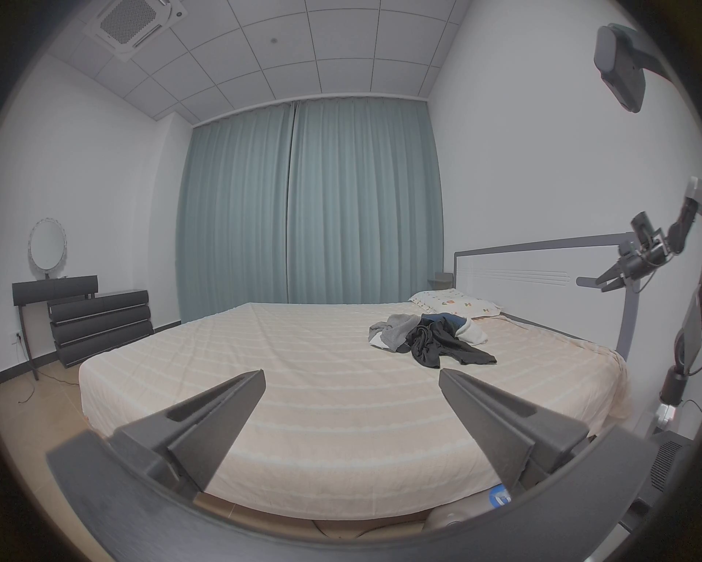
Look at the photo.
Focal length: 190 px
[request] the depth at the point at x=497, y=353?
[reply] approx. 577mm
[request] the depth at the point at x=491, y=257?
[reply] approx. 1127mm
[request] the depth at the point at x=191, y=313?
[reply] approx. 2031mm
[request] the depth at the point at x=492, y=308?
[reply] approx. 1017mm
